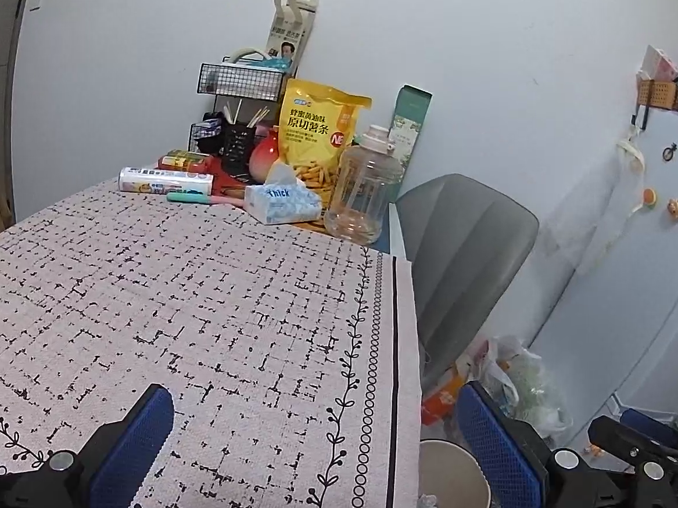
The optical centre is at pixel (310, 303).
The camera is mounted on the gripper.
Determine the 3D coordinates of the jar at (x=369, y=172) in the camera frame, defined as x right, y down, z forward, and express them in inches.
(4.2, -8.5, 25.0)
